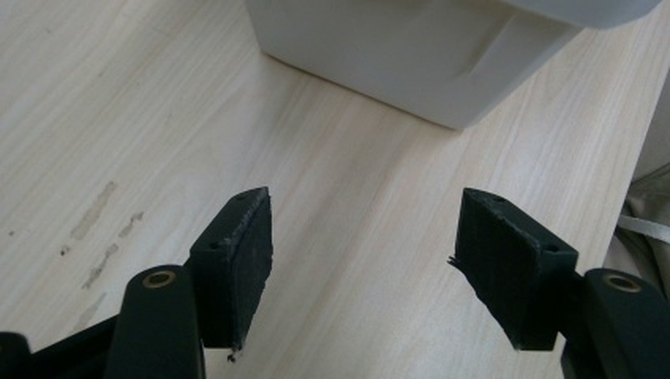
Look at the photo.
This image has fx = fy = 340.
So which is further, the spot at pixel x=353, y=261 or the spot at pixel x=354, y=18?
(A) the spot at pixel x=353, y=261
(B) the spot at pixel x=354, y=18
A
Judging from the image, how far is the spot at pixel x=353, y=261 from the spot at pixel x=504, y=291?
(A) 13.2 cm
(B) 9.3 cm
A
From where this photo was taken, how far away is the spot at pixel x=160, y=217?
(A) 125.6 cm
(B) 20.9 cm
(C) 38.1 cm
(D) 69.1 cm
B
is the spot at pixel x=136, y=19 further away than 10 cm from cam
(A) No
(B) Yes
B
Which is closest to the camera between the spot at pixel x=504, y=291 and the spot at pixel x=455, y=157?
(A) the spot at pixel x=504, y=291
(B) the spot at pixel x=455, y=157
A
